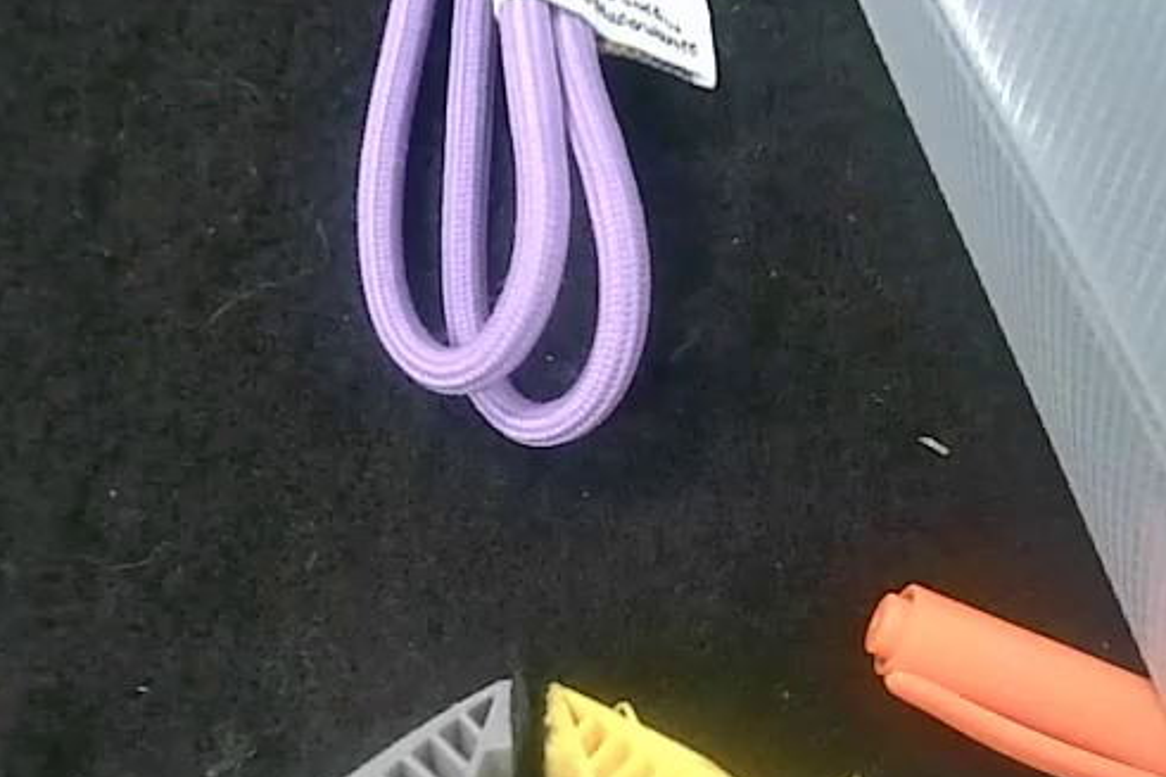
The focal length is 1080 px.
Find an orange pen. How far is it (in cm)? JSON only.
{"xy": [1031, 697], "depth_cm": 12.7}
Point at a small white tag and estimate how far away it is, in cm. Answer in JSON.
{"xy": [606, 8], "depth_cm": 13.4}
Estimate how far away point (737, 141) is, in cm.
14.1
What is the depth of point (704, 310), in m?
0.139
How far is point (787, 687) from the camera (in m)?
0.136
